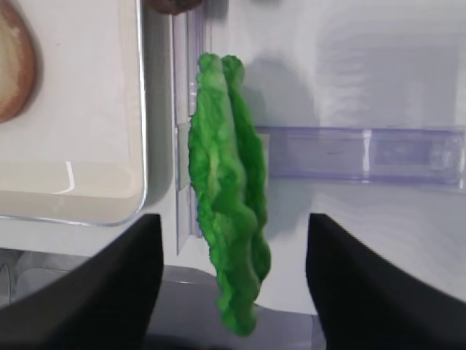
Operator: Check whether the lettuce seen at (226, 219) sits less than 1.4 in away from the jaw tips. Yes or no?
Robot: yes
